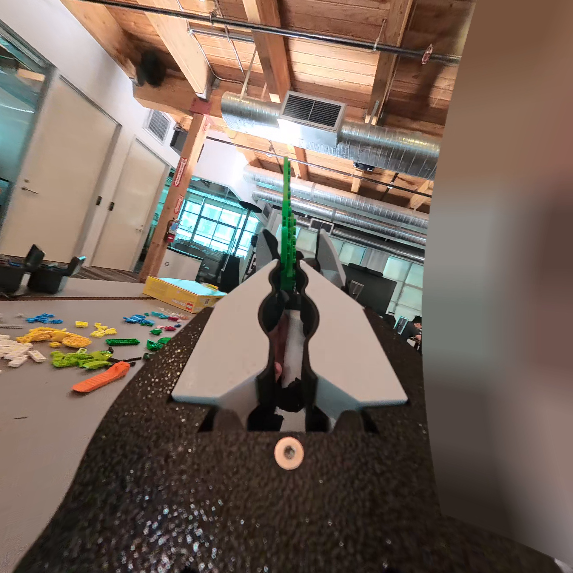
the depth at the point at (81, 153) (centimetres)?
Roughly 353.3 centimetres.
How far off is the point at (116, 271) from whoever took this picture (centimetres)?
Roughly 456.6 centimetres.
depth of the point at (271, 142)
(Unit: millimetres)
Roughly 4824 millimetres.
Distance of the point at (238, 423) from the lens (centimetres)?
Roughly 5.8 centimetres.
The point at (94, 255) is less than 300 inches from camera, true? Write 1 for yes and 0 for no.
1
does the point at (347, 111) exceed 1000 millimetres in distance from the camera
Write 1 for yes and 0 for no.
1
